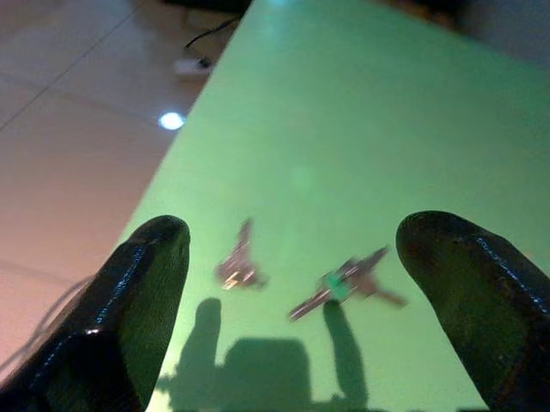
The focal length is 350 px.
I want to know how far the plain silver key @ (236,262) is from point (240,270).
My estimate is 0.6 centimeters.
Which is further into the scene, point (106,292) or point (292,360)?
Looks like point (292,360).
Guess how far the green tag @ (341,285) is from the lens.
21.6 centimeters from the camera.
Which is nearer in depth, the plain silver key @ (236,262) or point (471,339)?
Pretty sure it's point (471,339).
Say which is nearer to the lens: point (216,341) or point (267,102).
Point (216,341), by the look of it.
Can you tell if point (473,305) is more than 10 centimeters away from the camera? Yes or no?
No
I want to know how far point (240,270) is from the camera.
21.0 centimeters from the camera.
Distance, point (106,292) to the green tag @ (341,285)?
Around 17.2 centimeters.
